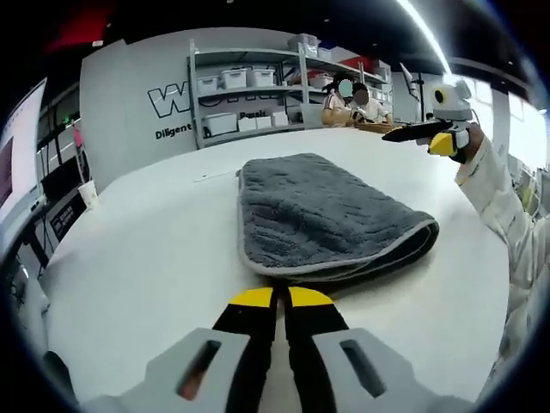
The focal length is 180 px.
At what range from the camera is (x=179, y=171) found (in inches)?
20.97

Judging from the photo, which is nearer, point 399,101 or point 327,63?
point 327,63

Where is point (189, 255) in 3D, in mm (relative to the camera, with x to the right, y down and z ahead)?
(-101, 55, 183)

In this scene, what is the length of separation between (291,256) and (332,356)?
0.089 metres

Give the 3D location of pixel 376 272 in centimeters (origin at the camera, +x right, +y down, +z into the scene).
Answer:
(9.0, 6.0, 14.2)

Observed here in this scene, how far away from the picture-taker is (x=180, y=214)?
0.268 metres

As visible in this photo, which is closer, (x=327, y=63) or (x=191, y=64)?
(x=191, y=64)

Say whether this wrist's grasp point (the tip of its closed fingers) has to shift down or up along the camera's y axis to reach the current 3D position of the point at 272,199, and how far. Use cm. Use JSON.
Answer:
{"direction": "up", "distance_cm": 5.9}

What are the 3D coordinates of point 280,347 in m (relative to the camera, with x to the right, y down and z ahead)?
(0.001, 0.094, 0.095)

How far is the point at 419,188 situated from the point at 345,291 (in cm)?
28.9

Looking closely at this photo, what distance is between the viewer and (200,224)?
9.39 inches

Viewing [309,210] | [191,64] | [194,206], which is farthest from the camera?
[191,64]

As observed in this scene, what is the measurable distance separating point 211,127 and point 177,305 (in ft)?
7.627

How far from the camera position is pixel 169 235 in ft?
0.718

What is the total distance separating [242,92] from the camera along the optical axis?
2.002 m

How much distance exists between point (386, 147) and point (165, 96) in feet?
8.721

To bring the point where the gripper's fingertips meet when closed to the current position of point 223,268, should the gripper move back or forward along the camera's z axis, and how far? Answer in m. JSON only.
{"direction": "forward", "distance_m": 0.040}

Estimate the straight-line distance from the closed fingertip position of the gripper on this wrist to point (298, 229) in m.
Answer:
0.059

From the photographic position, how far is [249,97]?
246.7cm

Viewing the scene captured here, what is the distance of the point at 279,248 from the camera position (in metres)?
0.140

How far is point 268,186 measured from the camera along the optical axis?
25.8 cm

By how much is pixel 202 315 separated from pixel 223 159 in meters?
0.548

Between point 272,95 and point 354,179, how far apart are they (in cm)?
298.9

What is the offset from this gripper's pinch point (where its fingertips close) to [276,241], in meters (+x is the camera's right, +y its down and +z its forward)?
(0.001, -0.022, 0.024)

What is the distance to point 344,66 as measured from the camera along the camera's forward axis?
2.374 meters

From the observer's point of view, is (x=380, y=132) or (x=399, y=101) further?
(x=399, y=101)

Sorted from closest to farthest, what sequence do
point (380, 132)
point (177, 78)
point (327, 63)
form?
point (380, 132)
point (177, 78)
point (327, 63)
